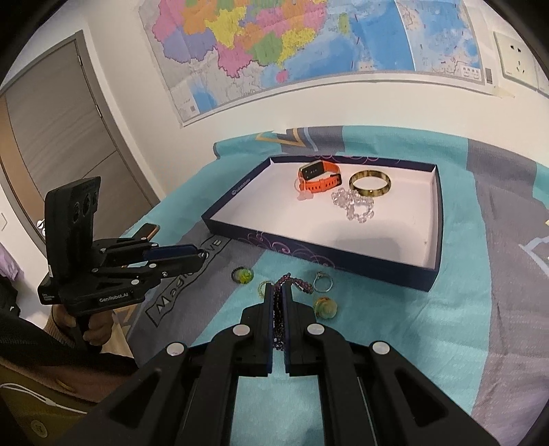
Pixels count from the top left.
Give the depth of point <369, 287> relative to the camera. Measure in cm. Tell me briefly. -> About 17.0 centimeters.
Next, the distance between point <369, 287> and point <170, 150>. Measure in cm. Tell me briefly. -> 104.0 centimeters
depth check: point <369, 288> vs point <362, 231>, which is farther
Answer in a sentence. -> I think point <362, 231>.
Looking at this photo, what's the depth of point <403, 296>, in cm? Tell me briefly. -> Estimated at 15.1 centimeters.
